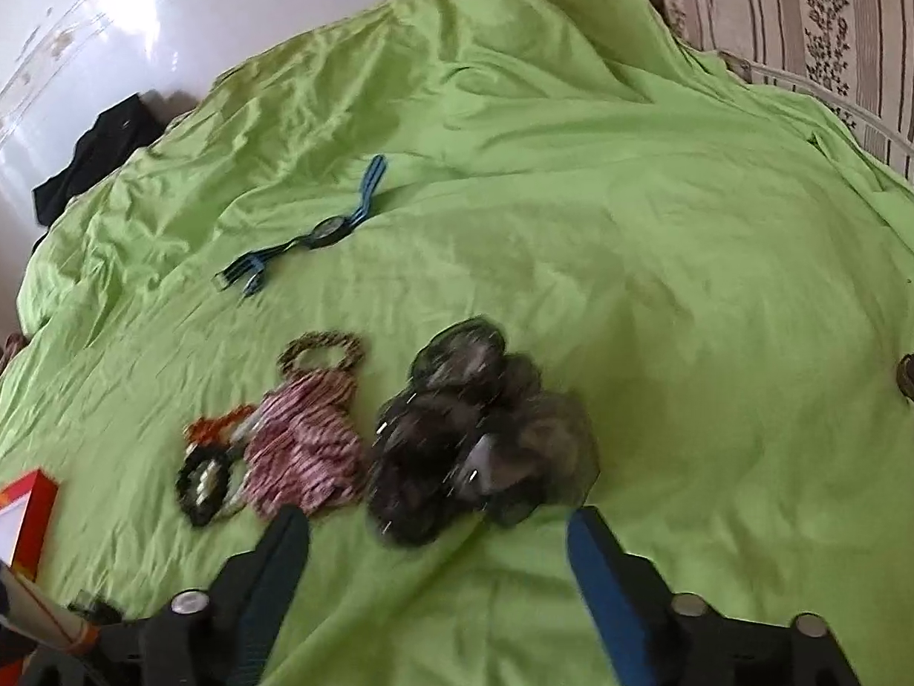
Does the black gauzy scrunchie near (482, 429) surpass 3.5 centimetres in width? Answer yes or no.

yes

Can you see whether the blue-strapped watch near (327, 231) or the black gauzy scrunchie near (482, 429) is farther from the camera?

the blue-strapped watch

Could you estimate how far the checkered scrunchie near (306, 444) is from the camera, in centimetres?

22.3 centimetres, roughly.

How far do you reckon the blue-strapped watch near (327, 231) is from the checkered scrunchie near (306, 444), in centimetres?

Best guess: 27.1 centimetres.

